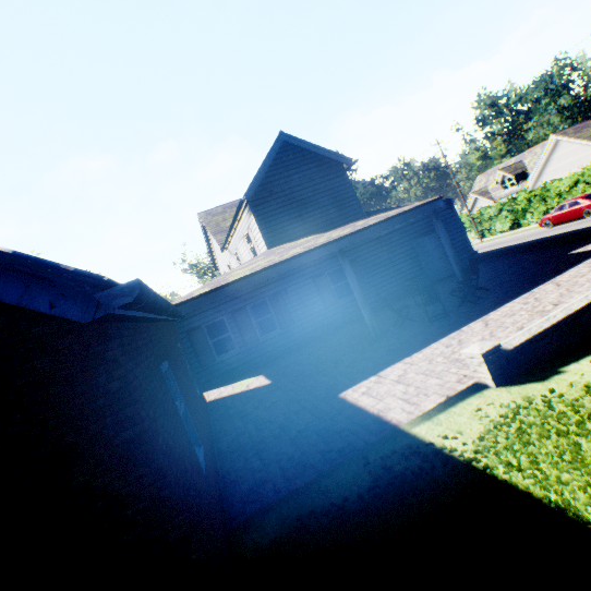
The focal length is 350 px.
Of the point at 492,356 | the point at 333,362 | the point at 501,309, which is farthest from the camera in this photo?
the point at 333,362

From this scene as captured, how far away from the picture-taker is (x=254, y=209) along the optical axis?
1552cm

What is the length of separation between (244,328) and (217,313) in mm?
1338

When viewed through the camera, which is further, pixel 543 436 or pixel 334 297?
pixel 334 297

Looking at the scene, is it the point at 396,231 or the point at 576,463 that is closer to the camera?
the point at 576,463

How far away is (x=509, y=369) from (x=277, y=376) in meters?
7.27

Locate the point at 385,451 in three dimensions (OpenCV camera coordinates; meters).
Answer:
(1.31, 2.29, 5.37)

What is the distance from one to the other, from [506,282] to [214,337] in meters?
11.0

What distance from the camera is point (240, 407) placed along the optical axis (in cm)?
1026

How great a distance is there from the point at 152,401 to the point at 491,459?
3.97 m

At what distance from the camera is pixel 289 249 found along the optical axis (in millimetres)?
12659

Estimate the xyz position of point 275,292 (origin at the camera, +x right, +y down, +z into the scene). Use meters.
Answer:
(-0.93, -0.15, 15.53)

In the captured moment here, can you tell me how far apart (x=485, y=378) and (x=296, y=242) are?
9312 mm

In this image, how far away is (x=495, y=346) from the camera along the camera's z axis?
6130mm

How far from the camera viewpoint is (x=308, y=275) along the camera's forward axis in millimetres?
16015

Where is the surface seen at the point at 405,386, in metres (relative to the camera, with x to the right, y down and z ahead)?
(2.15, 1.78, 7.14)

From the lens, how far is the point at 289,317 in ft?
51.2

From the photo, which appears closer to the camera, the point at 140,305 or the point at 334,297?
the point at 140,305

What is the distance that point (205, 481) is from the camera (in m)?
4.73

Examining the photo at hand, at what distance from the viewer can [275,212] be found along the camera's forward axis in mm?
15784

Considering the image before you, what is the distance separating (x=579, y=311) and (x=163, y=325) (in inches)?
325

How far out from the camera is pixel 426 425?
18.7ft

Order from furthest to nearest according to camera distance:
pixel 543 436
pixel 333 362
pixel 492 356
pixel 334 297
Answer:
pixel 334 297, pixel 333 362, pixel 492 356, pixel 543 436
